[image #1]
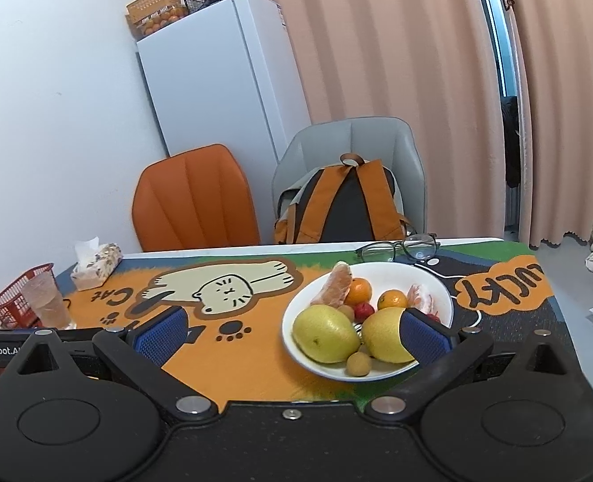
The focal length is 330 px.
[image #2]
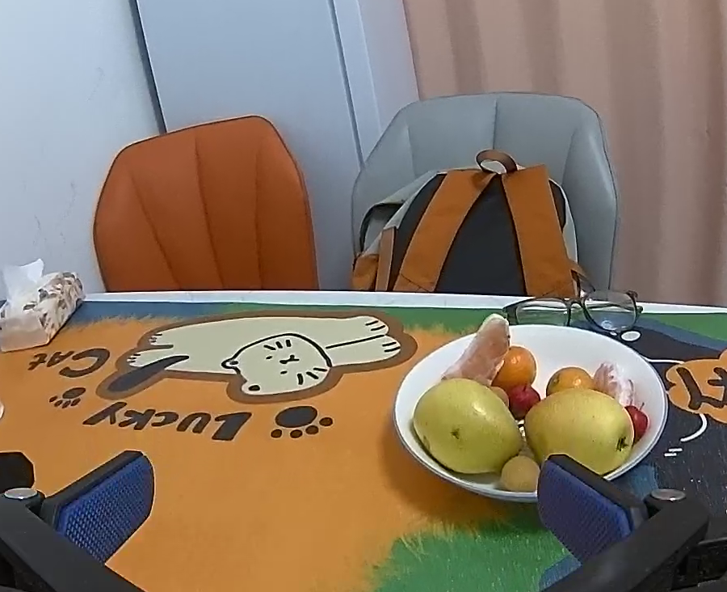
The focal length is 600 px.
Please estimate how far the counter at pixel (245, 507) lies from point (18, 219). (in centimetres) It comes to 87.5 cm.
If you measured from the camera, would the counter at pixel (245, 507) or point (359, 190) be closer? The counter at pixel (245, 507) is in front.
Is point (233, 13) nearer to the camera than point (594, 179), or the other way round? It looks like point (594, 179) is nearer.
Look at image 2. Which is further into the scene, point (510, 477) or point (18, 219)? The farther one is point (18, 219).
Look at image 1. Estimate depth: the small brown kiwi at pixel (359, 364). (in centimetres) It's about 31.8 cm away.
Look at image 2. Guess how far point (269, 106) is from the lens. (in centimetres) It's roughly 126.7 cm from the lens.
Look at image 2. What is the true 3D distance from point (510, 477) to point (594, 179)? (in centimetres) ~62.3 cm
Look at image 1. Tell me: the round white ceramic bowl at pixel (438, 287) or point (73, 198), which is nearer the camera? The round white ceramic bowl at pixel (438, 287) is the nearer one.
